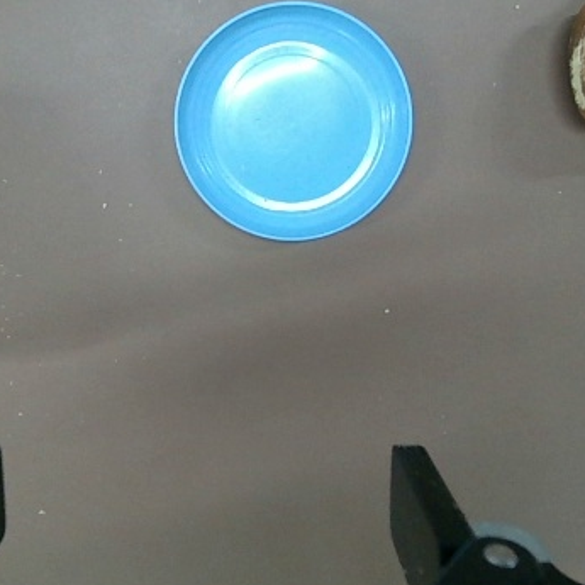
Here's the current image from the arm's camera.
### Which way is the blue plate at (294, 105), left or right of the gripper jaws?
right

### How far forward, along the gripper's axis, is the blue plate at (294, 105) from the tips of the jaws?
0.412 meters

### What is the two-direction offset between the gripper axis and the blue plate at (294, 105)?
0.055 meters right / 0.117 meters up

